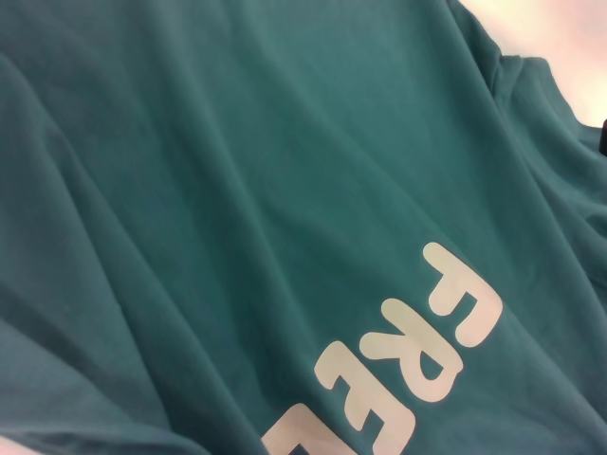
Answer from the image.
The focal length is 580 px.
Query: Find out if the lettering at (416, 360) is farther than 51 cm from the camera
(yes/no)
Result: No
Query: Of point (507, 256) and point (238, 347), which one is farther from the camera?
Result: Point (507, 256)
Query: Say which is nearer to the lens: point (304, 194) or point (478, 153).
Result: Point (304, 194)
